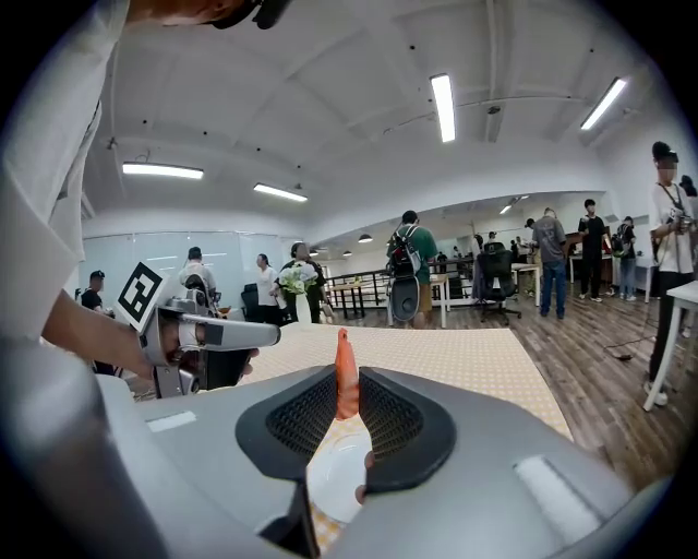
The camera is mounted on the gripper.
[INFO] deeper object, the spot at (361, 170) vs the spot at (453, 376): The spot at (361, 170).
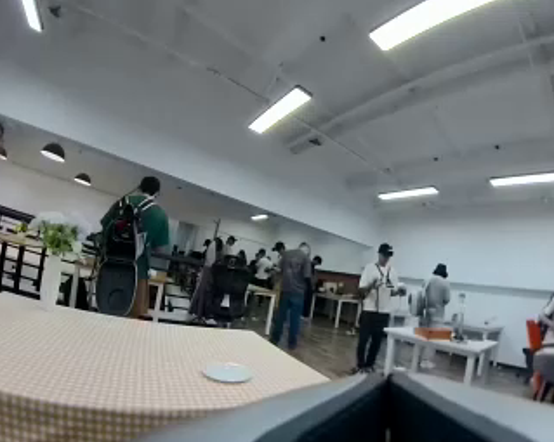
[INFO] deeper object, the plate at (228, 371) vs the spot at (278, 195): The spot at (278, 195).
